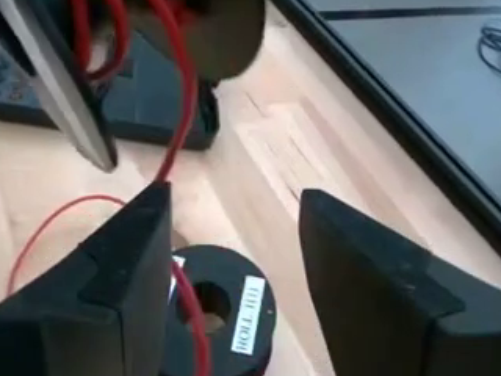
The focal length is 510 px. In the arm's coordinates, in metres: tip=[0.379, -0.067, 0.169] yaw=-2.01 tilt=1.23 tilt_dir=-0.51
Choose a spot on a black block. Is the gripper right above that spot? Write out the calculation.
Black block: at (141, 108)
Spot straight below the gripper: below the picture
Gap right in the picture: about -0.019 m
Gap up in the picture: about 0.220 m
Picture right, in the arm's axes = (cos(yaw), sin(yaw)) = (cos(-2.01), sin(-2.01)) = (-0.425, -0.905)
Picture up, in the arm's axes = (-sin(yaw), cos(yaw)) = (0.905, -0.425)
Move = gap right * picture right + gap up * picture up = -0.019 * (-0.425, -0.905) + 0.220 * (0.905, -0.425) = (0.207, -0.076) m
Goal = tip + move = (0.379, -0.067) + (0.207, -0.076) = (0.586, -0.143) m
Length of the move = sqrt(0.207^2 + (-0.076)^2) = 0.221 m
Lined up (within 0.02 m)? 0.221 >= 0.02, so no
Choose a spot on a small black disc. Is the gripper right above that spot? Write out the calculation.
Small black disc: at (213, 315)
Spot straight below the gripper: below the picture
Gap right in the picture: about 0.027 m
Gap up in the picture: about 0.057 m
Picture right, in the arm's axes = (cos(yaw), sin(yaw)) = (cos(-2.01), sin(-2.01)) = (-0.425, -0.905)
Picture up, in the arm's axes = (-sin(yaw), cos(yaw)) = (0.905, -0.425)
Move = gap right * picture right + gap up * picture up = 0.027 * (-0.425, -0.905) + 0.057 * (0.905, -0.425) = (0.040, -0.049) m
Goal = tip + move = (0.379, -0.067) + (0.040, -0.049) = (0.419, -0.116) m
Length of the move = sqrt(0.040^2 + (-0.049)^2) = 0.063 m
Lined up (within 0.02 m)? 0.063 >= 0.02, so no
